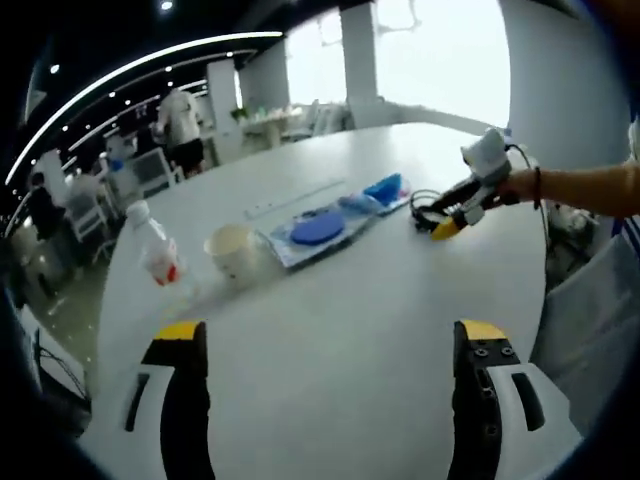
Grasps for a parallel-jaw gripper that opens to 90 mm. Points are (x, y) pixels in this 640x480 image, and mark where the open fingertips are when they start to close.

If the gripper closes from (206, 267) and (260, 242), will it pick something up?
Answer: Yes

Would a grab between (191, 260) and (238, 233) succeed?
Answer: No

